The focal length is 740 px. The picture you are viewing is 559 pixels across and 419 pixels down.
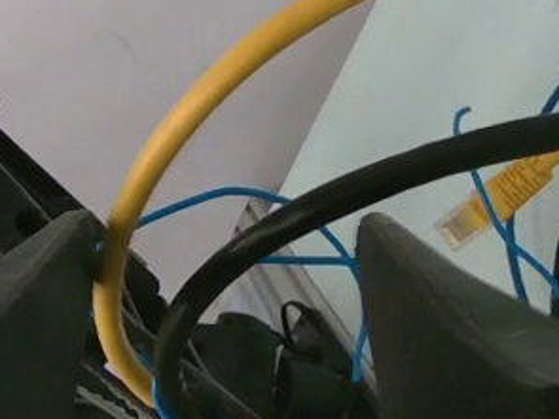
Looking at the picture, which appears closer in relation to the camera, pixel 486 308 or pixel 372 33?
pixel 486 308

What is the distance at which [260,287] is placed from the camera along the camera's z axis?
0.792m

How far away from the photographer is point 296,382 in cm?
53.7

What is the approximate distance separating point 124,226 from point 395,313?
5.9 cm

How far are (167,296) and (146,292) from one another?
0.647 meters

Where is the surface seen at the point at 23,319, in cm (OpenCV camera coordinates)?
(-3.1, 1.3, 8.9)

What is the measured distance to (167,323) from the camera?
0.482 ft

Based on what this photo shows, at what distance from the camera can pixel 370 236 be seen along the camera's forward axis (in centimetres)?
12.5

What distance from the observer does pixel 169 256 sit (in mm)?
867

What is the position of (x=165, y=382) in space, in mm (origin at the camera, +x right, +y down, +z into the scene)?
(-25, 37, 163)

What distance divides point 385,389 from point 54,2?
0.682m

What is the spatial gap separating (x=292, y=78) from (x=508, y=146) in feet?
2.305

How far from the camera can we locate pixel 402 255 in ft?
0.377

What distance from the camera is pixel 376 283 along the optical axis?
107 mm

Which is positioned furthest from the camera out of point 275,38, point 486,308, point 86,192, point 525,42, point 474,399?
point 86,192

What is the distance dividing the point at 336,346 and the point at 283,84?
0.310m

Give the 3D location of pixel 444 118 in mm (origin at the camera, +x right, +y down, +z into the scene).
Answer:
(134, -75, 610)

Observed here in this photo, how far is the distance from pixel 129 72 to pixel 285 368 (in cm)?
37.1

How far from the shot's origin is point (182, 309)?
0.468 feet

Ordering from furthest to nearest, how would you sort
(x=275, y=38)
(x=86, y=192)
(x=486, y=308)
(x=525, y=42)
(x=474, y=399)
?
(x=86, y=192) > (x=525, y=42) > (x=275, y=38) > (x=486, y=308) > (x=474, y=399)

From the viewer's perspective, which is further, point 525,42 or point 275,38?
point 525,42

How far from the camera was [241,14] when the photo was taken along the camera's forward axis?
76.5 cm

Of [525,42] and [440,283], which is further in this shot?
[525,42]
